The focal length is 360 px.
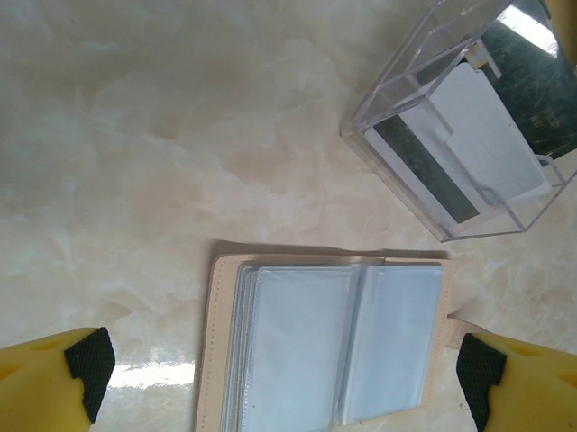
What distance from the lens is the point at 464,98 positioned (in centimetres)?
16.2

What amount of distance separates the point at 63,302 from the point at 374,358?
170mm

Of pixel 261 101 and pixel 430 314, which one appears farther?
pixel 430 314

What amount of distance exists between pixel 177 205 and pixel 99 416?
0.100 meters

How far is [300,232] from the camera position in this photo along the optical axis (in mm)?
185

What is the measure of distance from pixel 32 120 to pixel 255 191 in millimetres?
93

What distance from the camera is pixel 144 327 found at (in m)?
0.159

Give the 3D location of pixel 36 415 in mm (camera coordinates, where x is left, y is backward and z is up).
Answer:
(47, -67, -38)

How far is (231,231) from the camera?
0.169 meters

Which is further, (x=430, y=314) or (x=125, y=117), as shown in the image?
(x=430, y=314)

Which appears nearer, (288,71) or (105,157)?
(105,157)

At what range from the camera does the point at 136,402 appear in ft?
0.533

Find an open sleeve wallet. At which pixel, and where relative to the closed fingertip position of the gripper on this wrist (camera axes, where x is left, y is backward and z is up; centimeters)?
(325, 351), offset (-2.3, -10.5, -4.0)

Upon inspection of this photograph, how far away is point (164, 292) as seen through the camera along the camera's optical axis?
0.526 ft

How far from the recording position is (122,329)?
15.5 centimetres

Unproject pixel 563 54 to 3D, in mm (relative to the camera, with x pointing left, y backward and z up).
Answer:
(-130, -163, 77)

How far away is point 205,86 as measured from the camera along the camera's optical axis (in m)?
0.155

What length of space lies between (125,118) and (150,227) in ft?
0.152
